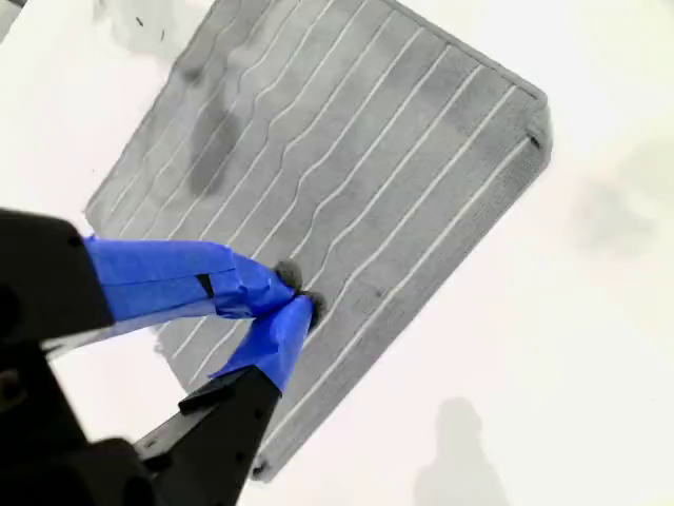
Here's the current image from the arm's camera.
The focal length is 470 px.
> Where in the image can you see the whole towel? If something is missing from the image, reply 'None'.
(348,179)
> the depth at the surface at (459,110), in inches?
11.0 inches
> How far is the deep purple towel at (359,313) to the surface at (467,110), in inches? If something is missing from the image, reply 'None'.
None
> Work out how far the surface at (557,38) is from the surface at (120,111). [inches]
13.6 inches
